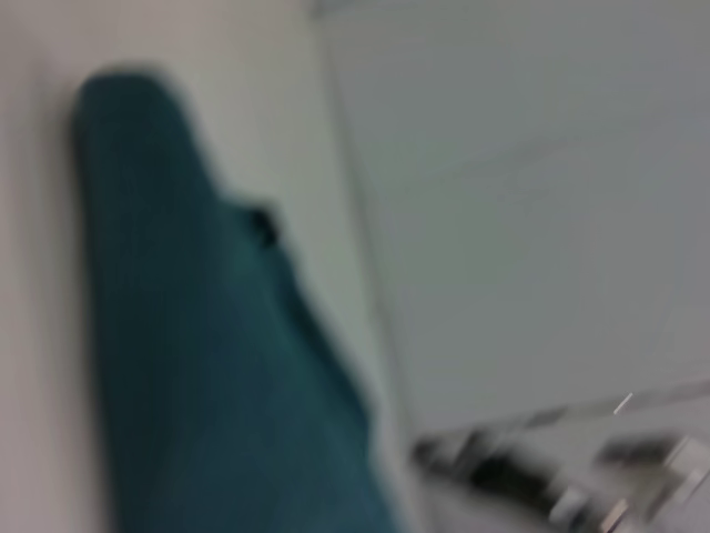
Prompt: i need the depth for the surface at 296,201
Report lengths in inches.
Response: approx. 26.6 in

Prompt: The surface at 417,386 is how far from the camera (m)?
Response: approx. 0.889 m

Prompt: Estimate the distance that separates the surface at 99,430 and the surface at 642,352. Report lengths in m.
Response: approx. 0.688 m

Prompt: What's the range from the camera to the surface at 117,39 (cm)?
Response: approx. 41.2 cm

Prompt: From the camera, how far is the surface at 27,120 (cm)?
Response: approx. 30.5 cm

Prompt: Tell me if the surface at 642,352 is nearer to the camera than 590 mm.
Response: no

